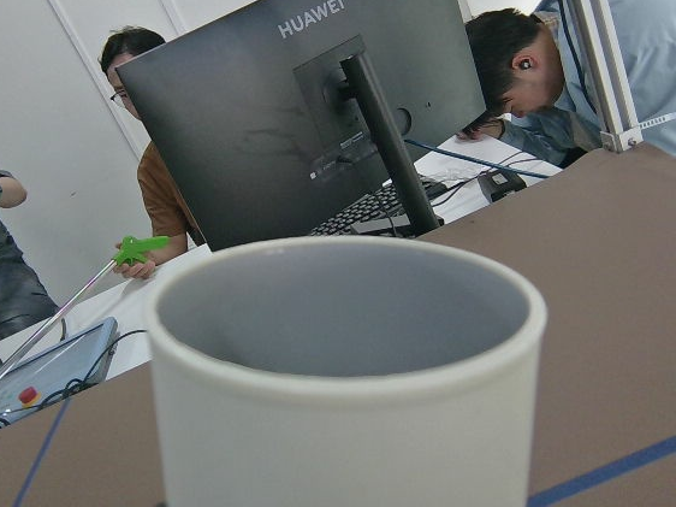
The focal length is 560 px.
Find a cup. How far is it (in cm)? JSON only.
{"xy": [389, 359], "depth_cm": 15.3}
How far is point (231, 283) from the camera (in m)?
0.148
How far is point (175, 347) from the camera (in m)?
0.102
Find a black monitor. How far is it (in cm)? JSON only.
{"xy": [260, 136], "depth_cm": 75.3}
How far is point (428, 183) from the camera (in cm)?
109.1
